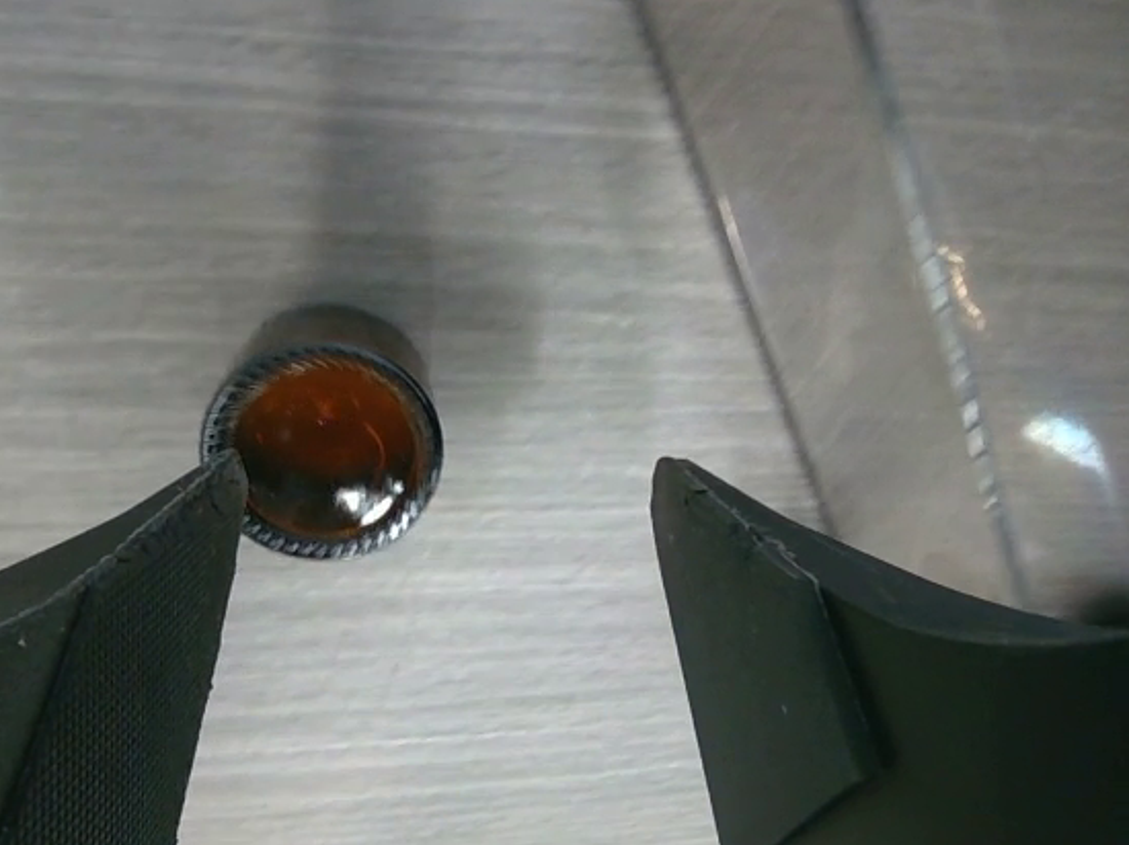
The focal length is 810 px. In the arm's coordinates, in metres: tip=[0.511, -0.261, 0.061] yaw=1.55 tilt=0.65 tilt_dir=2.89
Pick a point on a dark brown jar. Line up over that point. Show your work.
Dark brown jar: pixel (325, 429)
Spot straight below the gripper: (446, 452)
Error right in the picture ~ -0.023 m
Error up in the picture ~ 0.006 m
Picture right, in the arm's axes = (cos(yaw), sin(yaw)) = (cos(1.55), sin(1.55)) = (0.021, 1.000)
Picture up, in the arm's axes = (-sin(yaw), cos(yaw)) = (-1.000, 0.021)
Move = error right * picture right + error up * picture up = -0.023 * (0.021, 1.000) + 0.006 * (-1.000, 0.021) = (-0.006, -0.023) m
New position = tip + move = (0.511, -0.261) + (-0.006, -0.023) = (0.505, -0.284) m
Distance to move = sqrt((-0.006)**2 + (-0.023)**2) = 0.024 m
Lined up before the move (within 0.02 m)? 0.024 >= 0.02, so no
